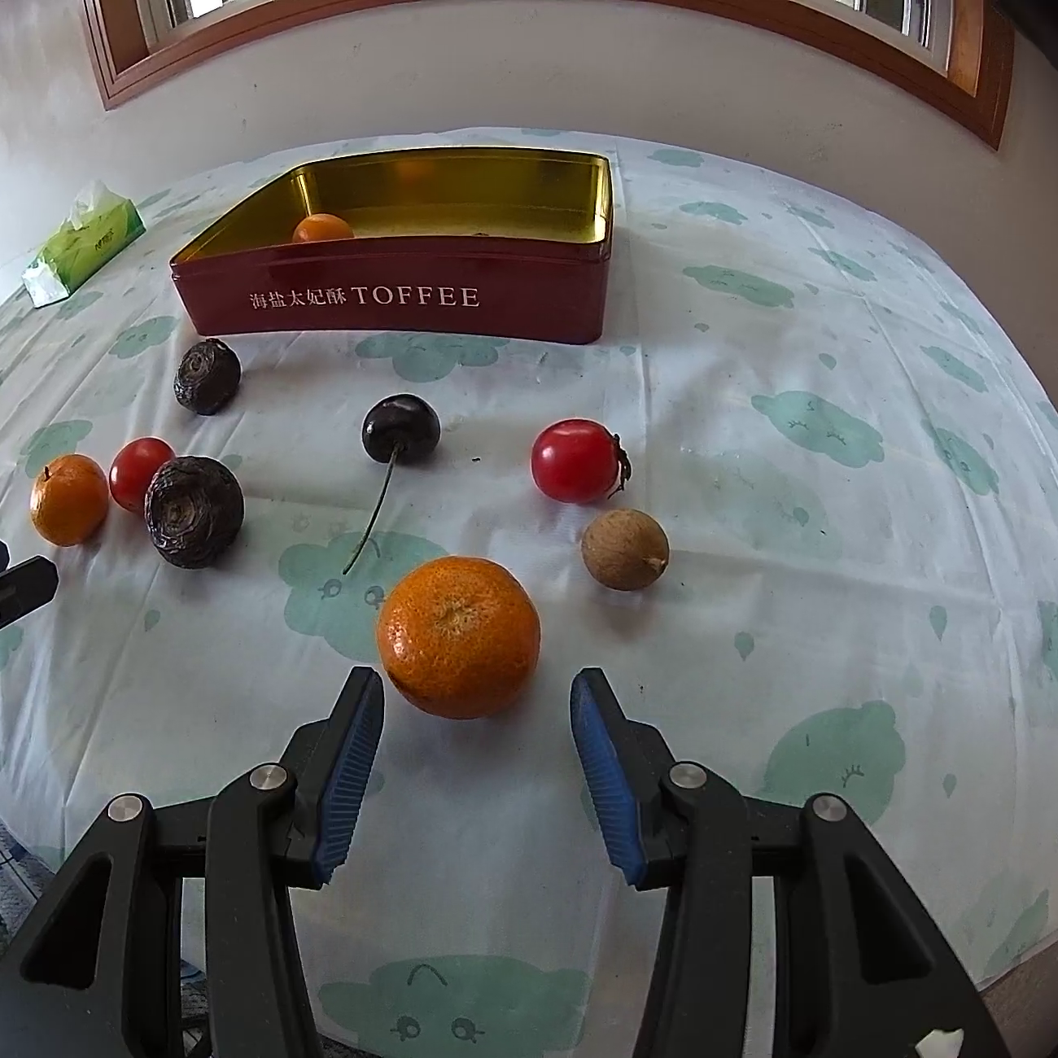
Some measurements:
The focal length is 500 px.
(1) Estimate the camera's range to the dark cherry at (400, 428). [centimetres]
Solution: 16.7 centimetres.
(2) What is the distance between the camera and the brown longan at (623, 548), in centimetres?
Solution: 13.6 centimetres.
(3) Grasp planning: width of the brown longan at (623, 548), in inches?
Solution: 1.0 inches.
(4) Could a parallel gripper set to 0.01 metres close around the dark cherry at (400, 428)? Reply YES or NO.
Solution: NO.
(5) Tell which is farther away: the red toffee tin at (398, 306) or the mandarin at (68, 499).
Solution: The red toffee tin.
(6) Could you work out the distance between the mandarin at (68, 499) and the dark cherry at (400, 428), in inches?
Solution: 5.7 inches.
